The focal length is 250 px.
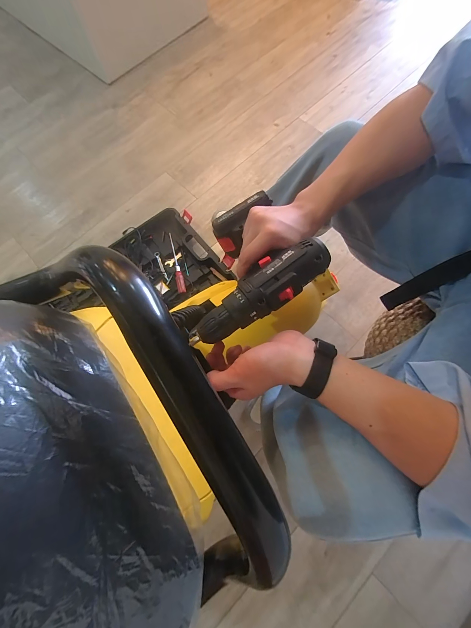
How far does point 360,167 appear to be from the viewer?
13.19 inches

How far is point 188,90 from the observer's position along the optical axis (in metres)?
1.21

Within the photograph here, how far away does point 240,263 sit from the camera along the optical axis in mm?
326

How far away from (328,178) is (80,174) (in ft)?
3.67

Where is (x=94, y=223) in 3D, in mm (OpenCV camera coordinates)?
(-557, -355, 990)

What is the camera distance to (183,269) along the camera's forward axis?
0.90 m

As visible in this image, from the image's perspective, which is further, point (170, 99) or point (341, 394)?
point (170, 99)

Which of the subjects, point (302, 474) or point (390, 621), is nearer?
point (302, 474)

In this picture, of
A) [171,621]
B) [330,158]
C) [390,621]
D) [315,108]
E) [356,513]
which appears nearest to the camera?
[171,621]

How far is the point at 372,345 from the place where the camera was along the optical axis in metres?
0.56

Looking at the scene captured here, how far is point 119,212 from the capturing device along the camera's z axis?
0.99m

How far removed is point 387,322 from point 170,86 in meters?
1.44

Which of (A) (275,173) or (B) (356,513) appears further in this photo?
(A) (275,173)

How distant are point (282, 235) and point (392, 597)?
0.90 meters

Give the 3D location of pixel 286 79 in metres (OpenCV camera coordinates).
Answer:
(0.245, -1.120, 1.201)

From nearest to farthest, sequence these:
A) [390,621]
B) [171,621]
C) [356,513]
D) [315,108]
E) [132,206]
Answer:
[171,621], [356,513], [390,621], [132,206], [315,108]

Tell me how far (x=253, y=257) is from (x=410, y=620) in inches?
36.15

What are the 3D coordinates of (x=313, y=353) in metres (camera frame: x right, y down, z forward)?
(0.084, 0.042, 0.271)

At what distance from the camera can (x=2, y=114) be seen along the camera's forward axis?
1140 millimetres

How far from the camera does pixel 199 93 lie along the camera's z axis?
3.942 feet

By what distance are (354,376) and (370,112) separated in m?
1.37

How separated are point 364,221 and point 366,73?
4.270 ft

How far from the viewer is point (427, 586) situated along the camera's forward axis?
23.75 inches
